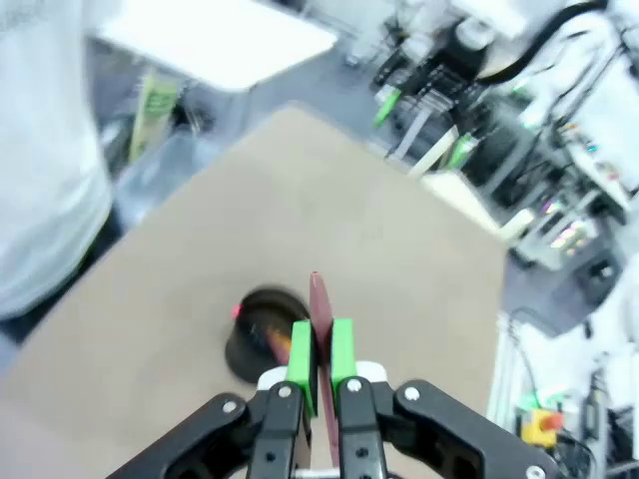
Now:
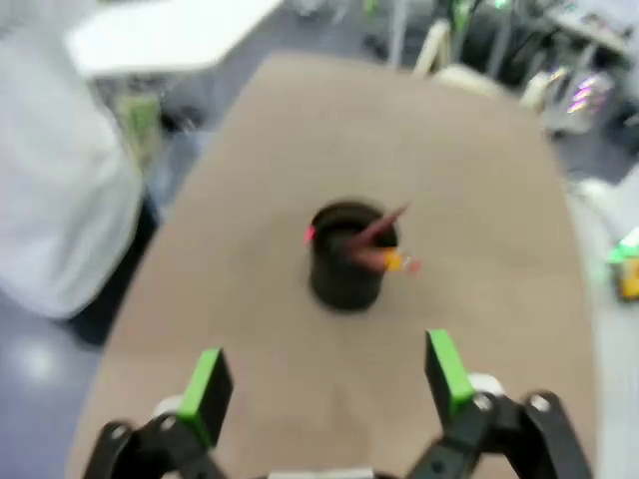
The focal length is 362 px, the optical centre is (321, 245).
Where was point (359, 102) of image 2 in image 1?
[342, 187]
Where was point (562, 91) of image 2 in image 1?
[550, 225]
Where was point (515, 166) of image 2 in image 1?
[457, 296]
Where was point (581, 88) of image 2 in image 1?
[570, 227]
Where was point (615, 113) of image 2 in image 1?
[592, 260]
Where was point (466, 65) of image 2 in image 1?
[467, 174]
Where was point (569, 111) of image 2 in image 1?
[551, 245]
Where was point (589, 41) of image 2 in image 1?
[594, 187]
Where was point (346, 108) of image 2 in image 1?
[328, 188]
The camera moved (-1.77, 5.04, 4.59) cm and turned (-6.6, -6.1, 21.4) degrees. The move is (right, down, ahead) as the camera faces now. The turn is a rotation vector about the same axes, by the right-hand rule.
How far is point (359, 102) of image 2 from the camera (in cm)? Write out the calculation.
In image 1: (342, 187)
Lens distortion: too large to triangulate
Depth by eye ≈ 62.0 cm
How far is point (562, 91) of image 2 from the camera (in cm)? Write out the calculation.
In image 1: (550, 225)
Lens distortion: too large to triangulate
Depth by eye ≈ 202.2 cm
